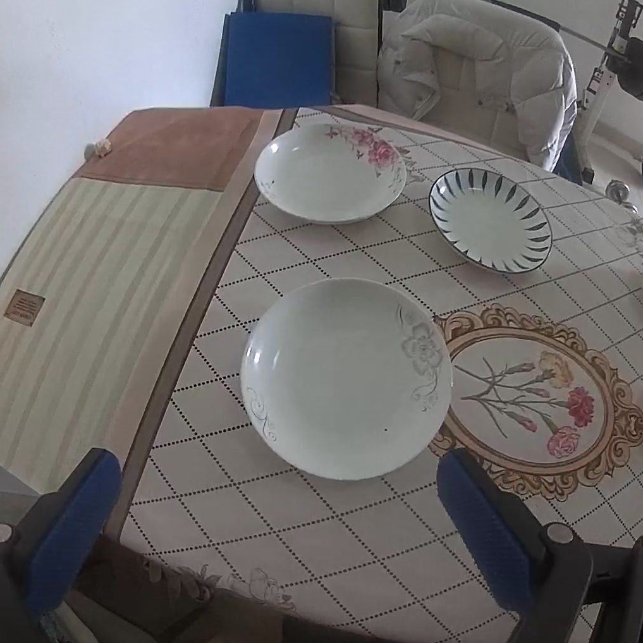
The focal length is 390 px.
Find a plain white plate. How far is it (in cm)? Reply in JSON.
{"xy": [346, 377], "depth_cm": 39.7}
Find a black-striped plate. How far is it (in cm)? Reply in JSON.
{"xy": [494, 222], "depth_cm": 44.8}
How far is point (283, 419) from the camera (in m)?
0.38
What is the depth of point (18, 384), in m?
0.44
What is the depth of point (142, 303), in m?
0.47
